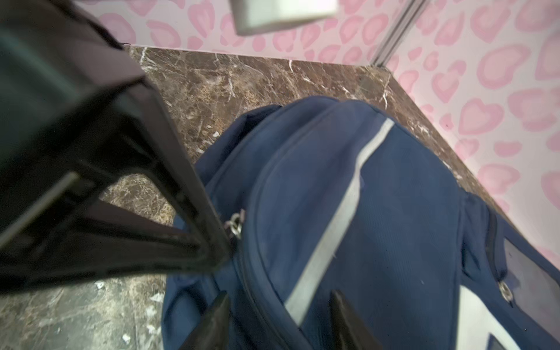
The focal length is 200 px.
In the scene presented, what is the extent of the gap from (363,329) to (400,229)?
113mm

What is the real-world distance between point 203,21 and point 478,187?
64.1 cm

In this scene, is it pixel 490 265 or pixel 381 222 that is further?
pixel 490 265

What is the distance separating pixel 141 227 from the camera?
0.285 ft

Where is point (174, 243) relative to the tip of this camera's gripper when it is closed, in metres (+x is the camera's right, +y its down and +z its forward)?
(-0.047, -0.021, -0.003)

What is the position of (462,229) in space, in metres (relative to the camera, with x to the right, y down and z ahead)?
(0.170, 0.047, 0.180)

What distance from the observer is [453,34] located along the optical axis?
0.443 m

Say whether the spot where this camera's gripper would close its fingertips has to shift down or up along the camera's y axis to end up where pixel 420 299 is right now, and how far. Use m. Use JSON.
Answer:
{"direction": "down", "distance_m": 0.029}

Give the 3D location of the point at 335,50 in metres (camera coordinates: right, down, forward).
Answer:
(0.163, -0.330, 0.554)

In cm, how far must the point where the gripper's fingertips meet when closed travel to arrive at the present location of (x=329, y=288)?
4.0

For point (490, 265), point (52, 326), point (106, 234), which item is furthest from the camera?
point (490, 265)

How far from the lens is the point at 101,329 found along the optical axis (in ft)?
0.526

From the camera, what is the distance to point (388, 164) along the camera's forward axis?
18.3 centimetres

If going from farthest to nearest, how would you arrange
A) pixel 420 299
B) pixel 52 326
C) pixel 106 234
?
pixel 52 326 → pixel 420 299 → pixel 106 234

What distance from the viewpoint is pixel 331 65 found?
1.587 ft

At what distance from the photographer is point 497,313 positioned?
0.154 metres

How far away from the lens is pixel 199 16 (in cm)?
40.2

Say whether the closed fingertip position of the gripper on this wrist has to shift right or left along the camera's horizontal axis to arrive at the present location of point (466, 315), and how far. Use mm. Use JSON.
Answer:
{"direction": "right", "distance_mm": 139}

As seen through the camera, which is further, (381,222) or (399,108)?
(399,108)

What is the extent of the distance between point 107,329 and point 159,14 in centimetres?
47.6

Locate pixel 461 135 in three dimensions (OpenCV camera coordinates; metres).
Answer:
(0.419, -0.085, 0.447)

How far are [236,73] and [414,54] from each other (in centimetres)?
48.1

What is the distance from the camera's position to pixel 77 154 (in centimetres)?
4.4

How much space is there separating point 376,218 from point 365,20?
0.561 metres

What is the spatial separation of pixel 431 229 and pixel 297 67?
0.392 metres

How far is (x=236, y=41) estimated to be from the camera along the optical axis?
0.462 m

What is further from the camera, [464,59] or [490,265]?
[464,59]
